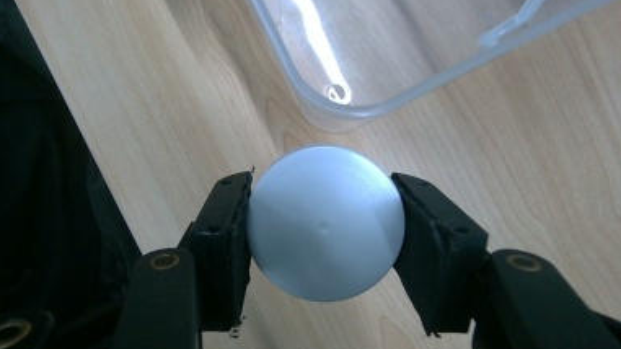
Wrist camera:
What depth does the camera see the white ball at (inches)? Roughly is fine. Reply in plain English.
Approximately 3 inches.
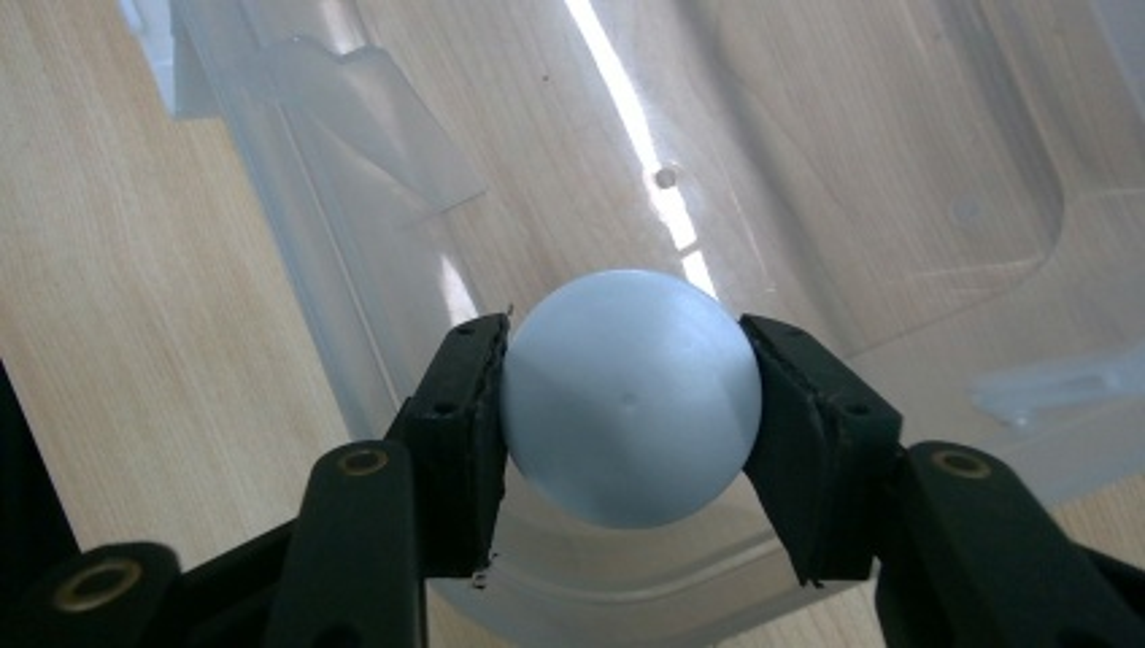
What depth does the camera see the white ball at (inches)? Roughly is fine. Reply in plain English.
Approximately 3 inches.
